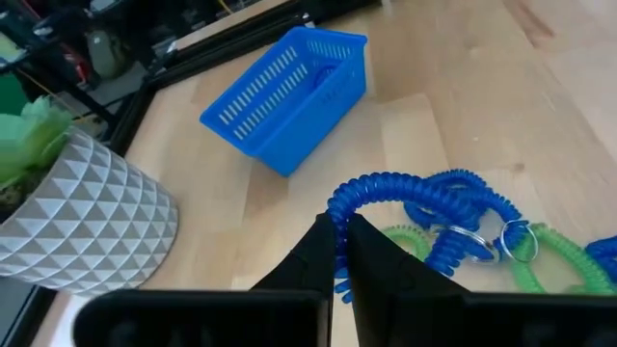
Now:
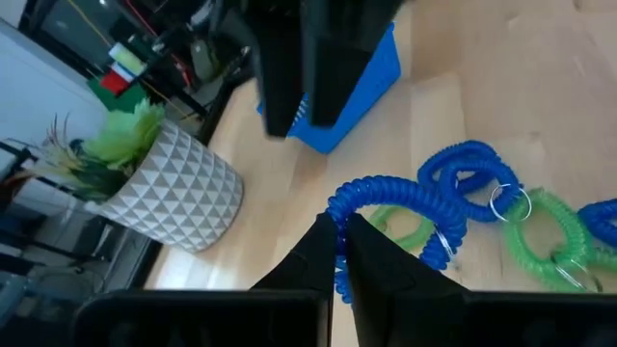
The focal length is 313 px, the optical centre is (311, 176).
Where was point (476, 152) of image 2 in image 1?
[467, 182]
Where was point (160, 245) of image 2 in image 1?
[54, 293]
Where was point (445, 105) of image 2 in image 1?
[420, 129]
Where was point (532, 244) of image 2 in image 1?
[542, 285]
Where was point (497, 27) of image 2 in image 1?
[461, 54]
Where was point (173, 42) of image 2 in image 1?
[64, 29]
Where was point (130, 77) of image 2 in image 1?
[2, 64]
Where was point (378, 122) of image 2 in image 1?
[346, 143]
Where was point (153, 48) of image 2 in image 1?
[35, 32]
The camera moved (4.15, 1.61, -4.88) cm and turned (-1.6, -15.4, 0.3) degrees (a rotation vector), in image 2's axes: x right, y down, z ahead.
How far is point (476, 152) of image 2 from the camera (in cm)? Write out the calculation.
Match in image 1: (467, 182)
Lens distortion: small
With the camera's turn undone = (467, 182) rotated by (1.6, 15.4, -0.3) degrees = (592, 172)
Shift in x = 592 - 476 = 116 px
Pixels from centre = 592 - 311 = 281 px
Depth = (focal length * move right - pixels from centre * move ahead) / shift = (313 * 4.15 - 281 * (-4.88)) / 116 = (1298.95 - (-1371.28)) / 116 = 2670.23 / 116 = 23.0 cm
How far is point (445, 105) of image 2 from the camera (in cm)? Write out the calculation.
Match in image 1: (420, 129)
Lens distortion: small
With the camera's turn undone = (420, 129) rotated by (1.6, 15.4, -0.3) degrees = (528, 111)
Shift in x = 528 - 445 = 83 px
Pixels from centre = 528 - 311 = 217 px
Depth = (focal length * move right - pixels from centre * move ahead) / shift = (313 * 4.15 - 217 * (-4.88)) / 83 = (1298.95 - (-1058.96)) / 83 = 2357.91 / 83 = 28.4 cm
